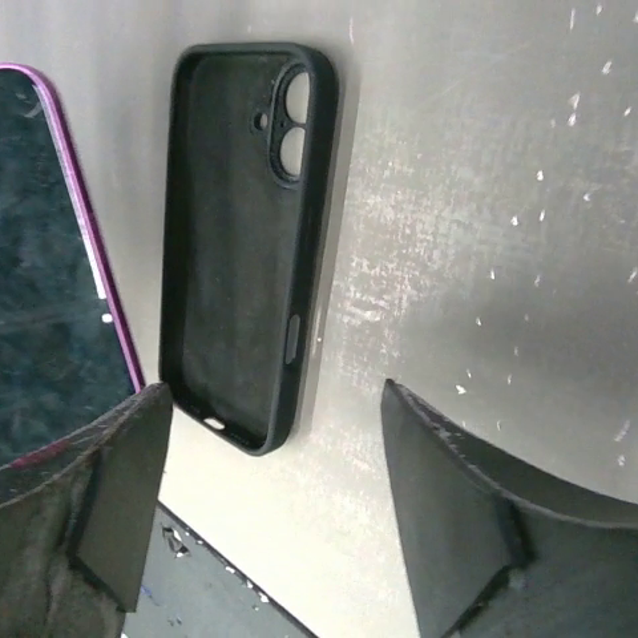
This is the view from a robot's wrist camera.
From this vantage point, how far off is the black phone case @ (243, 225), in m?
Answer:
0.200
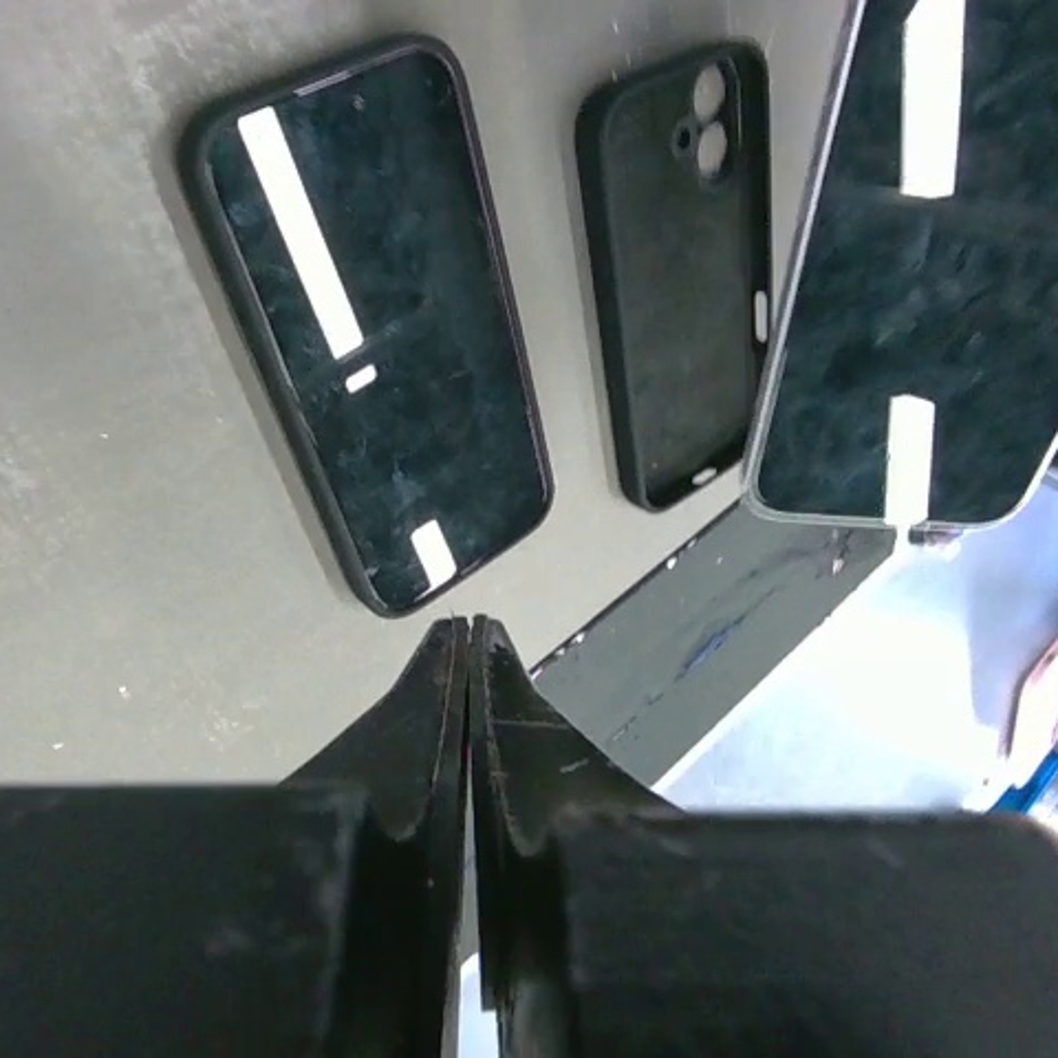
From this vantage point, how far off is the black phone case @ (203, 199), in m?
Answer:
0.187
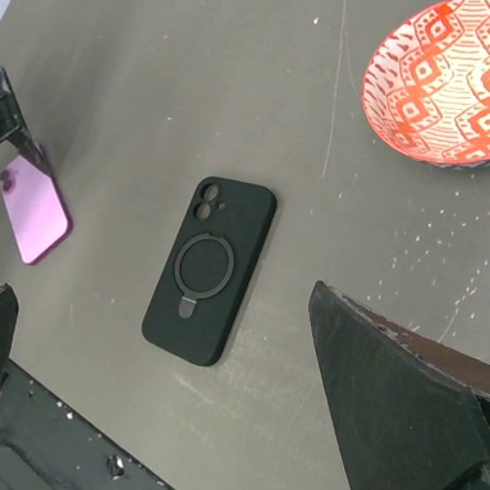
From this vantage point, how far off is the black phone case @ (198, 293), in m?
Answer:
0.399
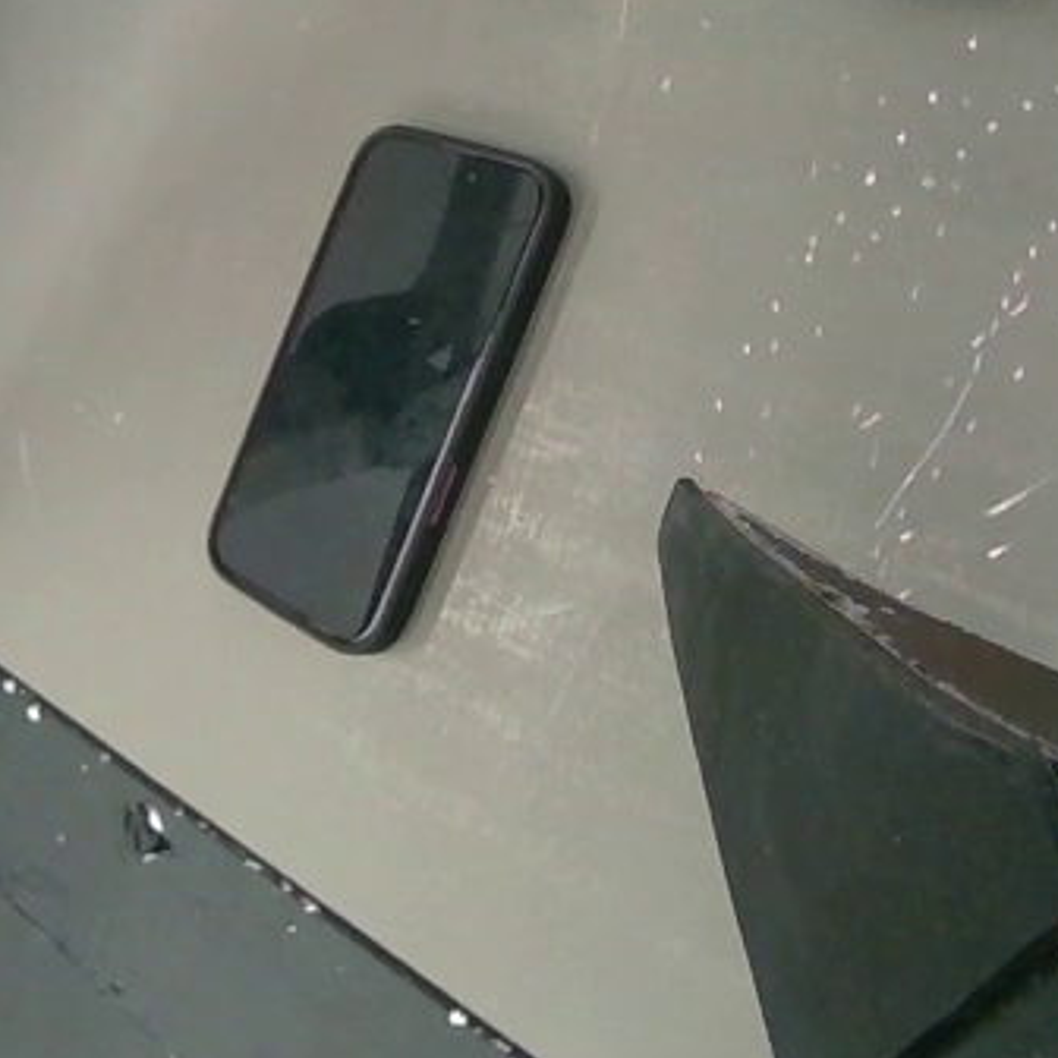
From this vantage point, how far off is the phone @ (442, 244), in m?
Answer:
0.360
